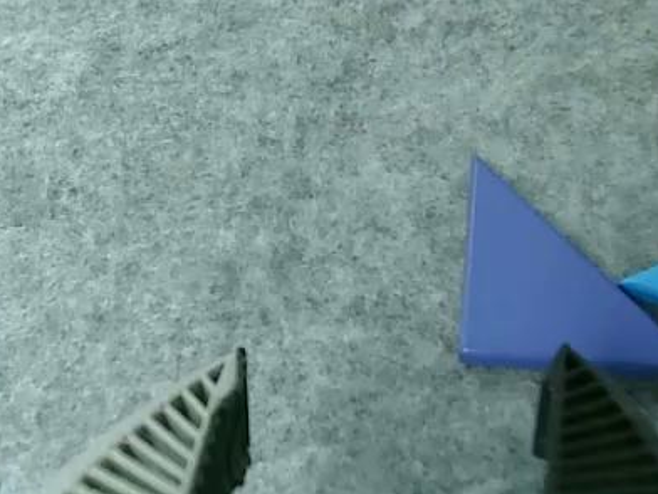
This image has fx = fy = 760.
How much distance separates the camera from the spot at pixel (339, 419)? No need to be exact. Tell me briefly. 15 centimetres.
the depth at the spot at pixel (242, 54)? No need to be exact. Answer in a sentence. The depth is 18 centimetres.
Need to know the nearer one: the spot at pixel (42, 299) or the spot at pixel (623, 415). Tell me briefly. The spot at pixel (623, 415), I think.
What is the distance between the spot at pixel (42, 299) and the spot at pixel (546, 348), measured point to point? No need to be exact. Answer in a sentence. It's about 11 centimetres.
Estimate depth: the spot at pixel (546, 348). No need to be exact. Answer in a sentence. I'd estimate 14 centimetres.
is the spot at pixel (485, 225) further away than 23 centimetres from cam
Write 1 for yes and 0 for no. 0
